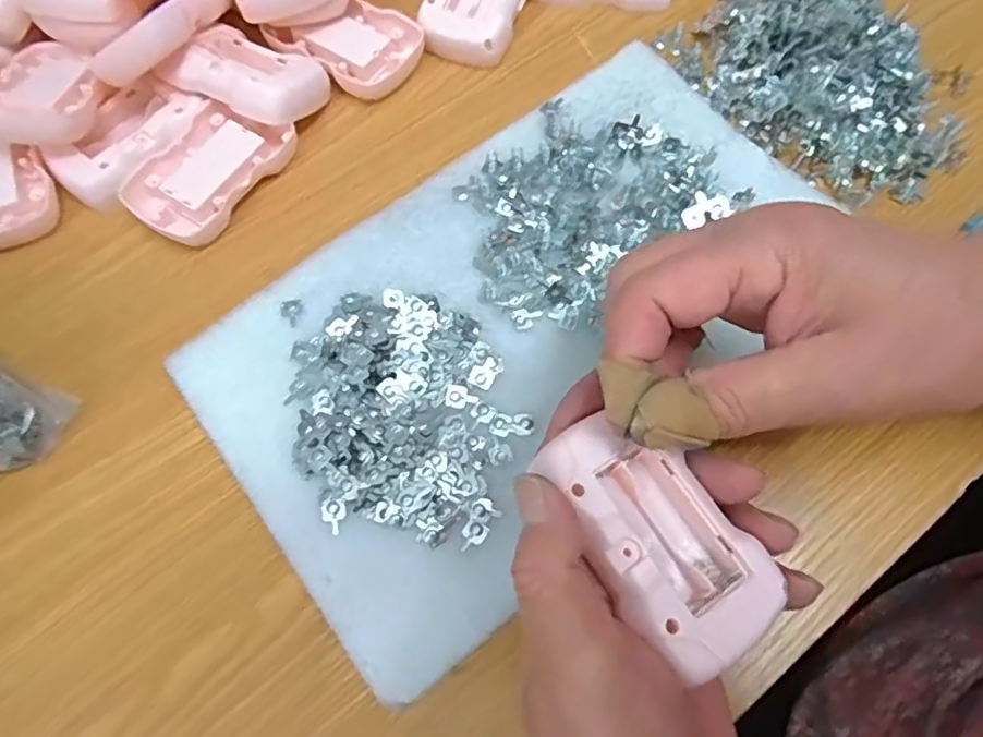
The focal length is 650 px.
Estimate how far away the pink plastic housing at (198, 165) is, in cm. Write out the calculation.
Edges: (293, 125), (179, 243)
Real size ≈ 8.6 cm
Apparent size = sqrt((293 - 179)^2 + (243 - 125)^2) = 164 px
Distance from the camera = focal length * real size / apparent size = 650 * 8.6 / 164 = 34.1 cm
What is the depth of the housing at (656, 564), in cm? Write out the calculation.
Edges: (560, 433), (751, 648)
Real size ≈ 9.3 cm
Apparent size = sqrt((751 - 560)^2 + (648 - 433)^2) = 288 px
Distance from the camera = focal length * real size / apparent size = 650 * 9.3 / 288 = 21.0 cm
